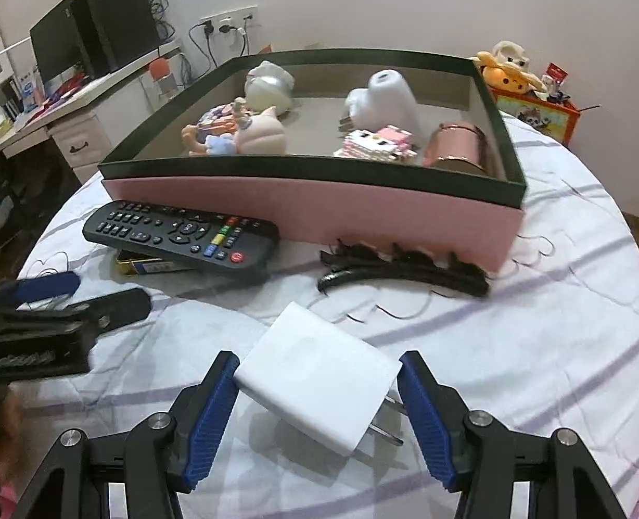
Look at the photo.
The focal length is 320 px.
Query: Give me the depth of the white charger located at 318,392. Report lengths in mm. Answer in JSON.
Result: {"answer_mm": 99}
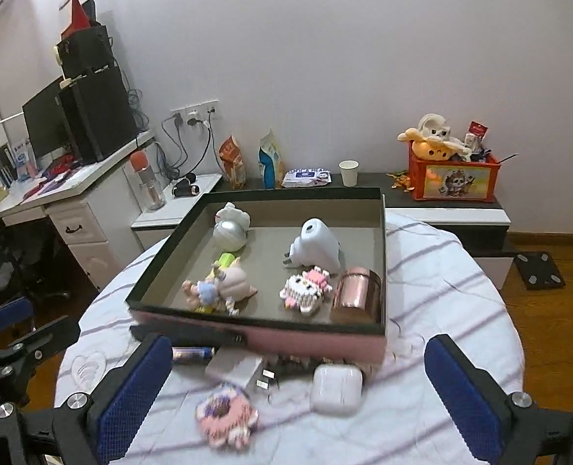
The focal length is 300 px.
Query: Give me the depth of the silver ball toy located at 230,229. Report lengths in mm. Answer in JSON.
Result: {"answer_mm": 402}
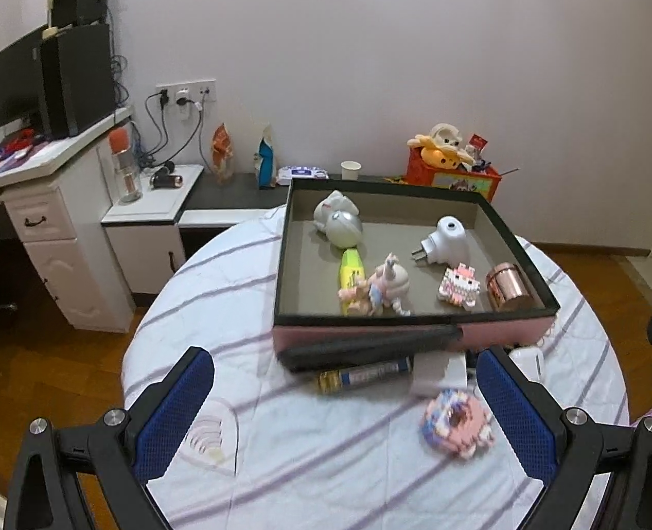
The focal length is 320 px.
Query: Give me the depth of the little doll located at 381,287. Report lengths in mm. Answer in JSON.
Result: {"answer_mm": 297}
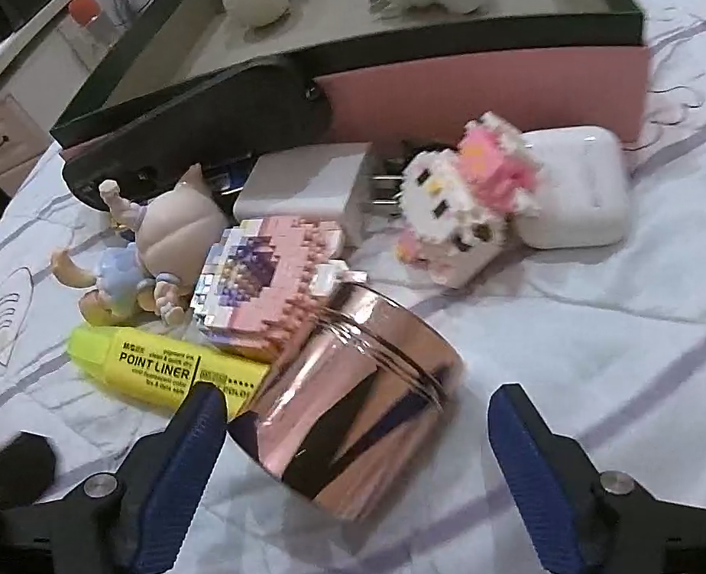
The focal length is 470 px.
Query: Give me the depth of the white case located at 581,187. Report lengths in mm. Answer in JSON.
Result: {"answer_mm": 138}
